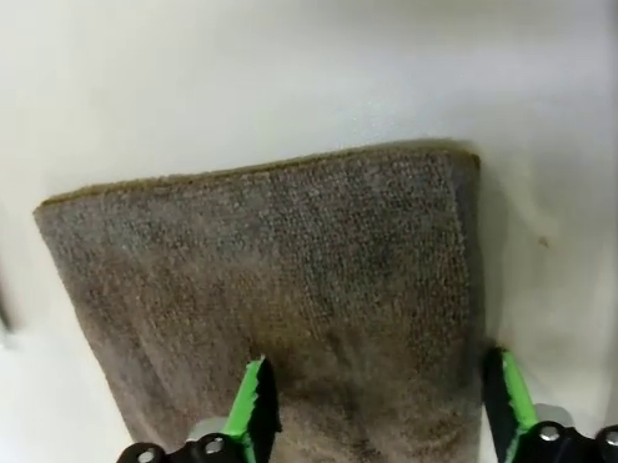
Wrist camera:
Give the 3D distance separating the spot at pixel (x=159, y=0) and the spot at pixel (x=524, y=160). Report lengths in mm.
~119 millimetres
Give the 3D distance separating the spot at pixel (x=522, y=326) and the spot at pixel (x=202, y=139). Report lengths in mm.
~117 millimetres
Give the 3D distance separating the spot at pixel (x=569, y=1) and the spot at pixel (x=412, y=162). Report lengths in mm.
~64 millimetres
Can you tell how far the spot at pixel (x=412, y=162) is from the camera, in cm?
~11.5 centimetres
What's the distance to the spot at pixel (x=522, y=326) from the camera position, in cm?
~13.2 centimetres
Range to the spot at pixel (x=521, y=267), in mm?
~126 millimetres
